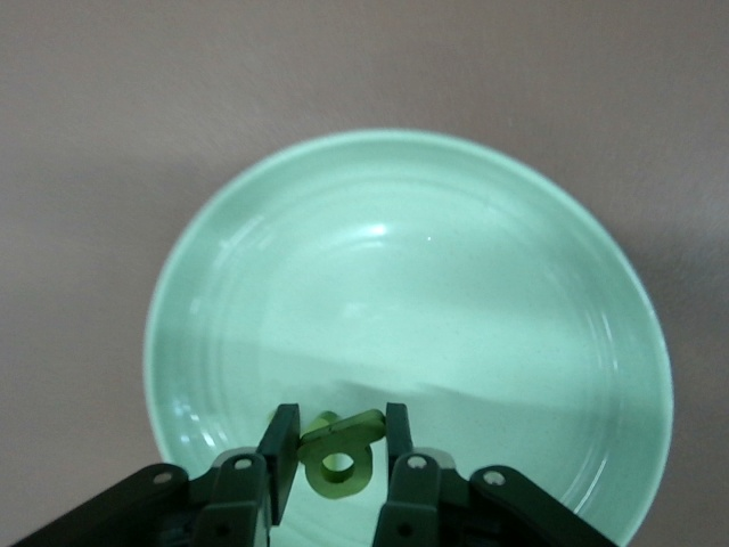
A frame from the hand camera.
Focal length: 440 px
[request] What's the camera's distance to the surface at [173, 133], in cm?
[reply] 19.7
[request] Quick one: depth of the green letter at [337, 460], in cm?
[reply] 16.6
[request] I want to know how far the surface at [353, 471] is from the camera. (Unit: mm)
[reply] 155
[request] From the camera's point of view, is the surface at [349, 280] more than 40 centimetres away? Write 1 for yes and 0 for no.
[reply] 0
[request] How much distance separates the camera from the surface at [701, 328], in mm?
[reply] 166
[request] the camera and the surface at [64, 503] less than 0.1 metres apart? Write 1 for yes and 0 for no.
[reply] 0
